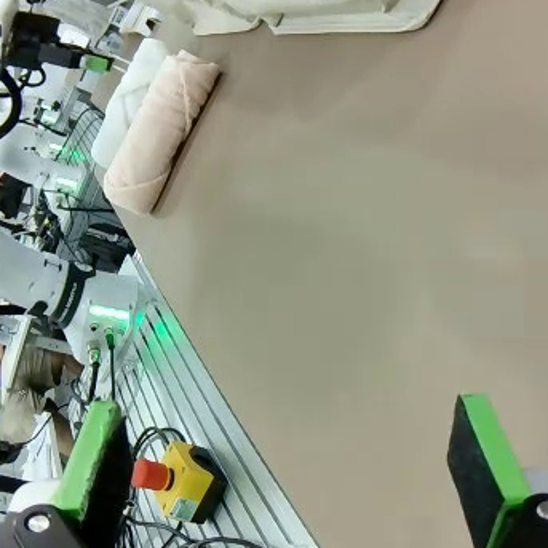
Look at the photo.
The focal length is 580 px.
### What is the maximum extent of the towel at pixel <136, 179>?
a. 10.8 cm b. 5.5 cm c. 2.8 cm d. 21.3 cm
d. 21.3 cm

